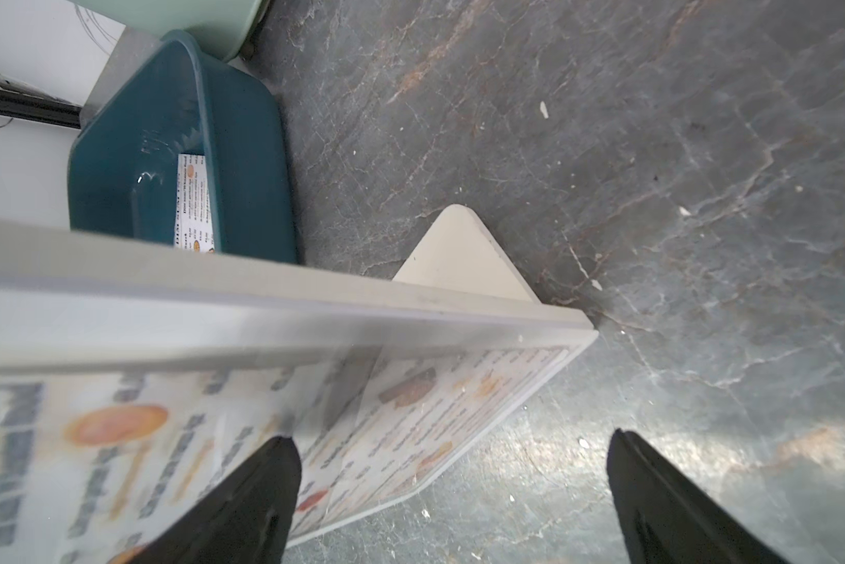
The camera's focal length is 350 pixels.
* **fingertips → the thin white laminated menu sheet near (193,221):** 42.2 cm.
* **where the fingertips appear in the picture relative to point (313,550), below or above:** Above.
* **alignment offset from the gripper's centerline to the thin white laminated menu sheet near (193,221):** Left by 29.4 cm, down by 5.5 cm.
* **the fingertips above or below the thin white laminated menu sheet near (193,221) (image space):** Below.
